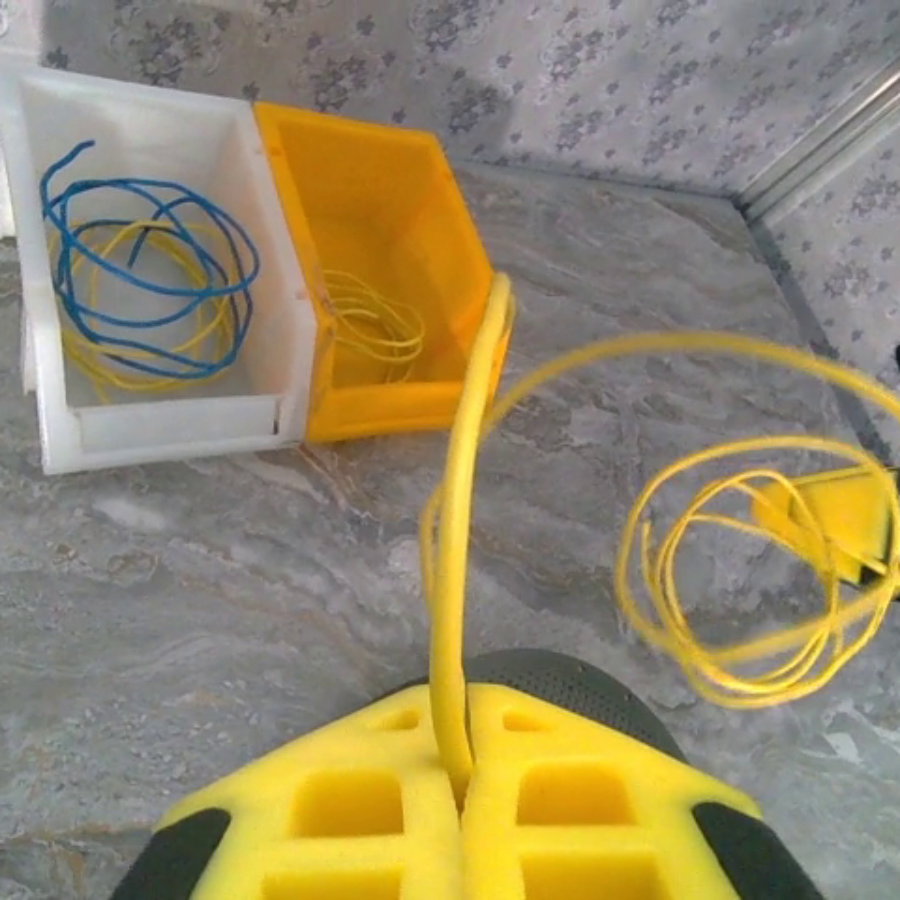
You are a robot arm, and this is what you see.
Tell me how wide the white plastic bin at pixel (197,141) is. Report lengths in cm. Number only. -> 12.0
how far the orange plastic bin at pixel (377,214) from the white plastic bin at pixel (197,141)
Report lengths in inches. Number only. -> 5.3
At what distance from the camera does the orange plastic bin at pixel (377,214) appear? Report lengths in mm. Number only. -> 491
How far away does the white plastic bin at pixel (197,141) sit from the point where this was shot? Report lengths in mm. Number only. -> 389
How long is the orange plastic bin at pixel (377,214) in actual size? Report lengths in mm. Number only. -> 181
